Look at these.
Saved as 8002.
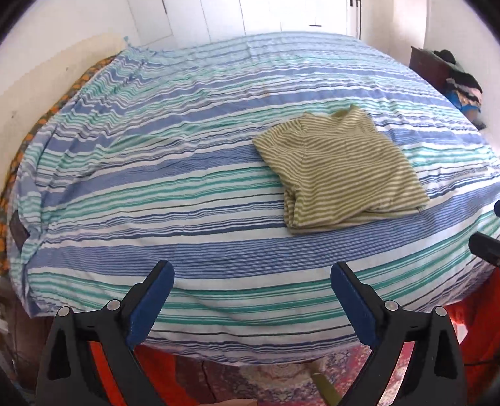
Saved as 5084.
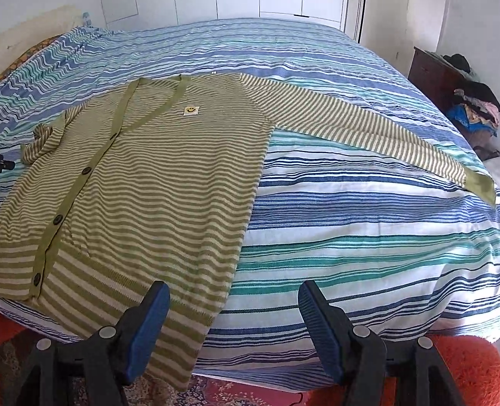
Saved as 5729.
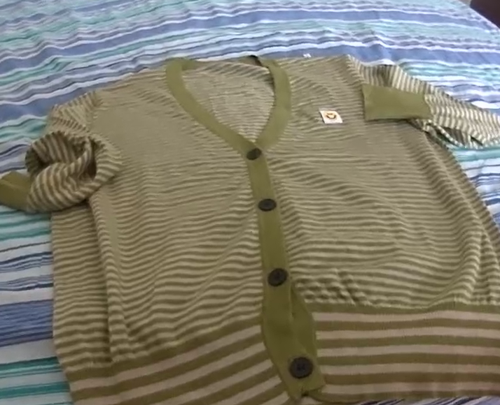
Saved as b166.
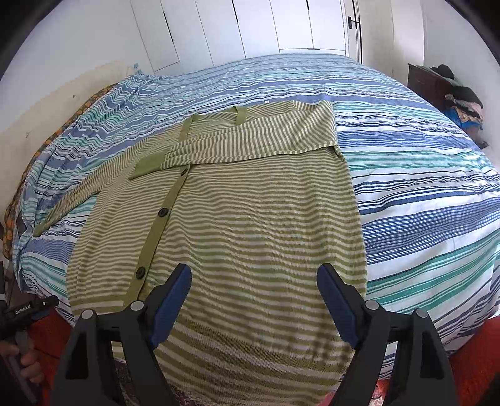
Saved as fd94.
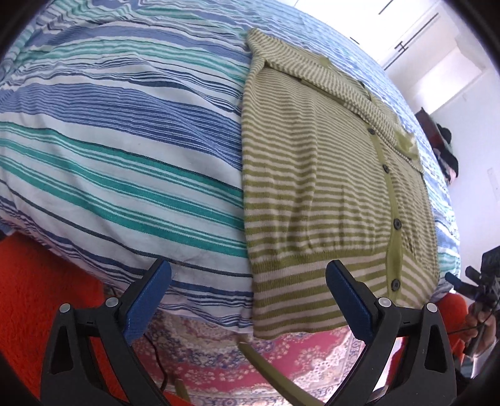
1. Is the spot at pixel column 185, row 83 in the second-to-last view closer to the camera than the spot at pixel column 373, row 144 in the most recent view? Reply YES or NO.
NO
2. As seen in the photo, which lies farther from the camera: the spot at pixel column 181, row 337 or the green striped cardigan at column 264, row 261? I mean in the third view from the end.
the green striped cardigan at column 264, row 261
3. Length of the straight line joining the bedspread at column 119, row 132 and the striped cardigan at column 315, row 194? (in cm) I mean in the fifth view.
16.7 centimetres
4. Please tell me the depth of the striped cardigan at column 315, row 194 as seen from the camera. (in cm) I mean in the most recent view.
15.6 centimetres
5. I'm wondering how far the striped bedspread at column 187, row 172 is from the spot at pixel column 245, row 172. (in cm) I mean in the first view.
11.2 centimetres
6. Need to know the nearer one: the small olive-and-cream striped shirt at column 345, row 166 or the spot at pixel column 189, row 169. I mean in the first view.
the small olive-and-cream striped shirt at column 345, row 166
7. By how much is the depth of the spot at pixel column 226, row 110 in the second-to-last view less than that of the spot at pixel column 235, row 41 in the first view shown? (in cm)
62.4 centimetres
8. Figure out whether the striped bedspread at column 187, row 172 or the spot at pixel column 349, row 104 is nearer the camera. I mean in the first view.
the striped bedspread at column 187, row 172
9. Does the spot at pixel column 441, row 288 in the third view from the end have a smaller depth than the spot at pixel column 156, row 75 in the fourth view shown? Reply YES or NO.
YES
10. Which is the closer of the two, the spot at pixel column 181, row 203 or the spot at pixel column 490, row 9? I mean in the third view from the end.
the spot at pixel column 181, row 203
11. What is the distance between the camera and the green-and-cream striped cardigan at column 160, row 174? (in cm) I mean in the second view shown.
26.5 centimetres
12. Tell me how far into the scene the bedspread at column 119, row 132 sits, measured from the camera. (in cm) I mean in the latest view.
11.4 centimetres
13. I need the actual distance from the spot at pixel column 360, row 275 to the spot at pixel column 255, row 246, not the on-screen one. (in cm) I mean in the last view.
11.3 centimetres
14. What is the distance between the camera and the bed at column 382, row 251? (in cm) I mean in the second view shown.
19.4 centimetres
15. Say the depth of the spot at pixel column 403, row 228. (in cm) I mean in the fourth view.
15.5 centimetres
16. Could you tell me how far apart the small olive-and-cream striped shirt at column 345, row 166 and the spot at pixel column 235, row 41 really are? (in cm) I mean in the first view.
133.3 centimetres
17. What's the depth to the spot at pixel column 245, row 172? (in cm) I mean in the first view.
33.2 centimetres
